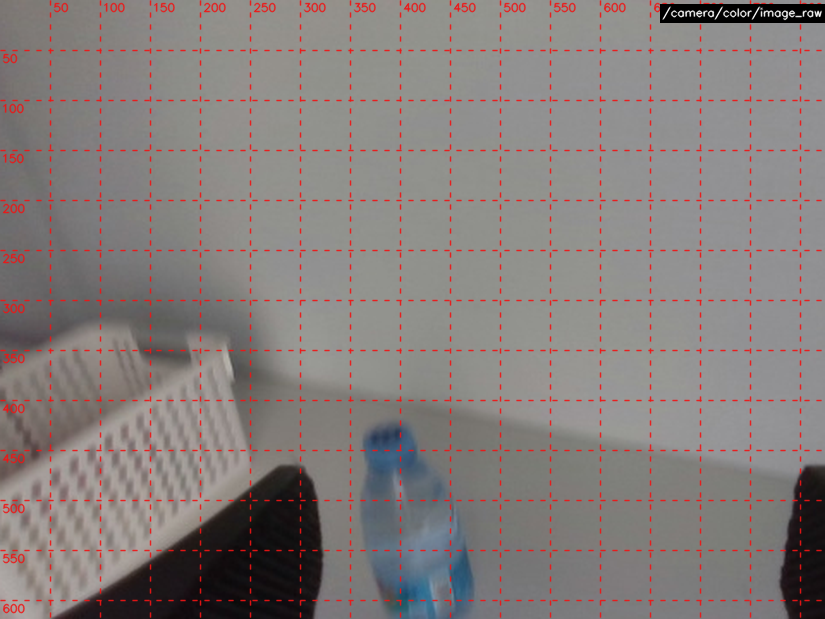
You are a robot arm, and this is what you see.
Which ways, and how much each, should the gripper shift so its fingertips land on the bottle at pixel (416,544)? Left: 6.6cm, down: 22.7cm, forward: 29.3cm.
